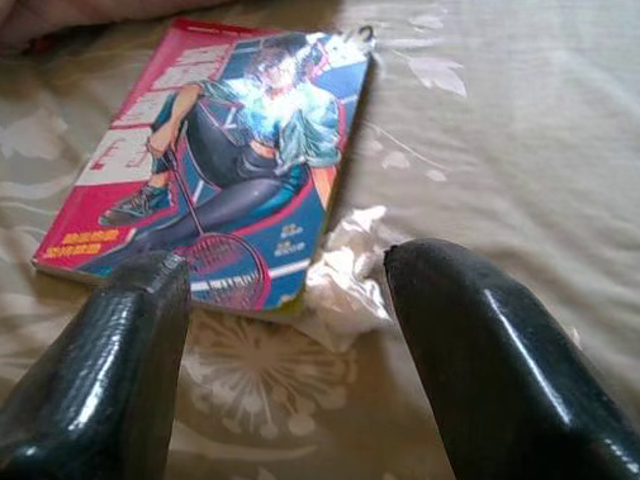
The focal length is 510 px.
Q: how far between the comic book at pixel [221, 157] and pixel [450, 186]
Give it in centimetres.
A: 11 centimetres
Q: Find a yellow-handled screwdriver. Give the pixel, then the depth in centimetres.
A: yellow-handled screwdriver not found
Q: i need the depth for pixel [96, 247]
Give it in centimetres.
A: 22 centimetres
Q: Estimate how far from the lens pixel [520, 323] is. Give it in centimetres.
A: 7 centimetres
